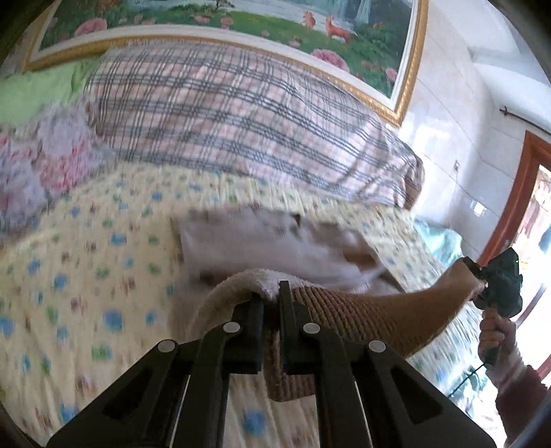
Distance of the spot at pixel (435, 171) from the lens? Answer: Approx. 1161 mm
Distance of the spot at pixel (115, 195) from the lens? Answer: Approx. 408 mm
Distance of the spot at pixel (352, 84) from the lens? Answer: Approx. 781 mm
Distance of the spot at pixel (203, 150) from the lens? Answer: Approx. 587 mm
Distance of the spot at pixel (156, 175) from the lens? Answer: Approx. 520 mm
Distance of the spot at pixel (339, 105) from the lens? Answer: Approx. 662 mm
